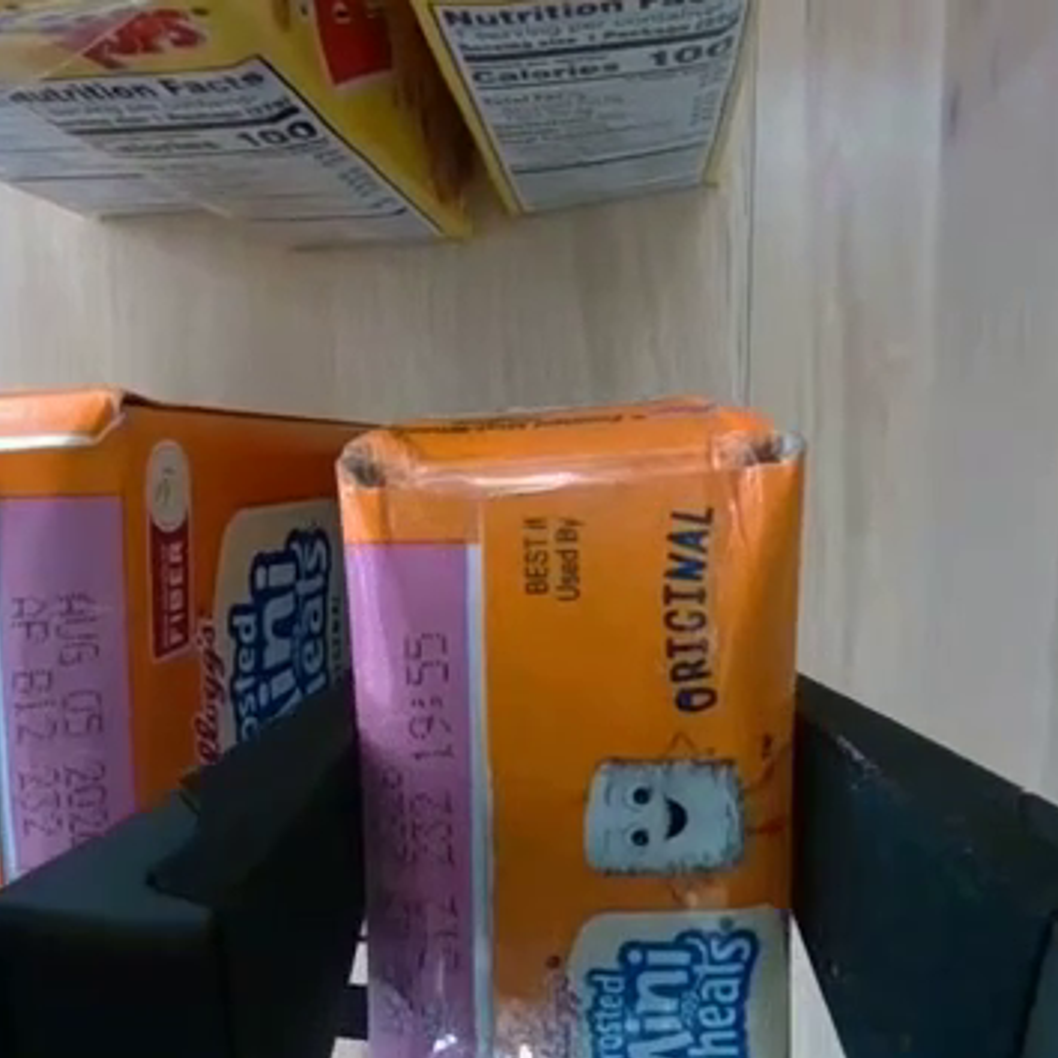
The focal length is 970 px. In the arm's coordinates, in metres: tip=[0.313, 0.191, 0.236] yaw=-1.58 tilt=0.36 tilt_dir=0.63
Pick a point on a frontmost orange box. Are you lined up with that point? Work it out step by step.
Frontmost orange box: at (575, 688)
Spot straight below the gripper: (583, 715)
Offset right in the picture ≈ 0.003 m
Offset up in the picture ≈ 0.008 m
Picture right, in the arm's axes = (cos(yaw), sin(yaw)) = (cos(-1.58), sin(-1.58)) = (-0.009, -1.000)
Picture up, in the arm's axes = (-sin(yaw), cos(yaw)) = (1.000, -0.009)
Move = offset right × picture right + offset up × picture up = 0.003 × (-0.009, -1.000) + 0.008 × (1.000, -0.009) = (0.008, -0.003) m
New position = tip + move = (0.313, 0.191) + (0.008, -0.003) = (0.321, 0.188) m
Length of the move = √(0.008² + (-0.003)²) = 0.009 m
Lined up (within 0.02 m)? 0.009 < 0.02, so yes
